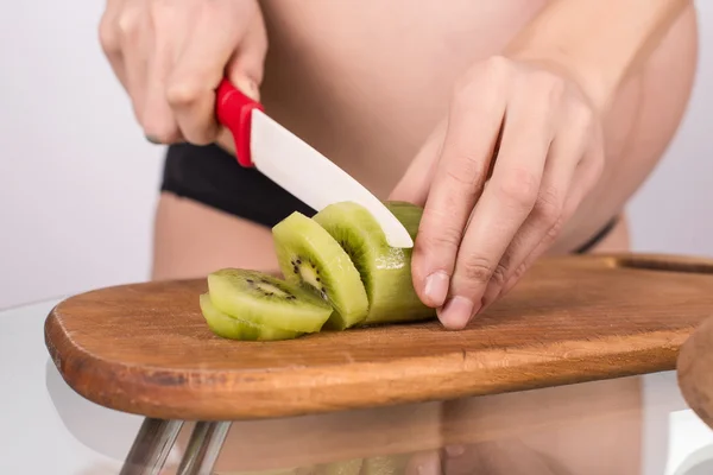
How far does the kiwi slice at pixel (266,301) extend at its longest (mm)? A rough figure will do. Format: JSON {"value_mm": 49}
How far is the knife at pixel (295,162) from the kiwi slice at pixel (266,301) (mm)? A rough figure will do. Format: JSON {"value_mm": 90}
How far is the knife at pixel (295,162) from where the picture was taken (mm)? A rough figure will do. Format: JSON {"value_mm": 622}
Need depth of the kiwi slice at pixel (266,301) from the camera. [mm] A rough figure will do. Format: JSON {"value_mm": 555}
